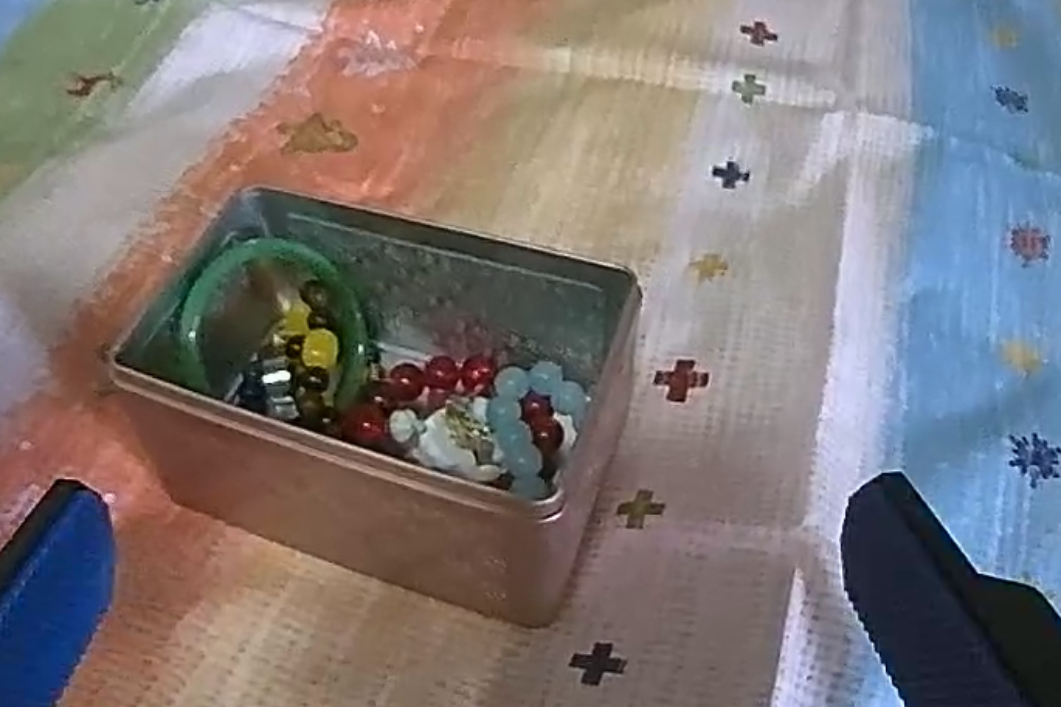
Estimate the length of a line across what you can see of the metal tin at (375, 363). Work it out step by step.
True size ≈ 11.1 cm
Edge pixels: (318, 554), (418, 222)
Apparent size = √((418 − 318)² + (554 − 222)²) = 347 px
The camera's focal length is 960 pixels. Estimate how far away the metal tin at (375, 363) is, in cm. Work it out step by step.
Distance from the camera = focal length × true size ÷ apparent size = 960 × 11.1 ÷ 347 = 30.7 cm
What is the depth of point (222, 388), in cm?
32.1
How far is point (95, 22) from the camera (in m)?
0.52
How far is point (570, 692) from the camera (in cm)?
24.9
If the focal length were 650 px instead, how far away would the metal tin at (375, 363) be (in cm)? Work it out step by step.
Distance from the camera = focal length × true size ÷ apparent size = 650 × 11.1 ÷ 347 = 20.8 cm
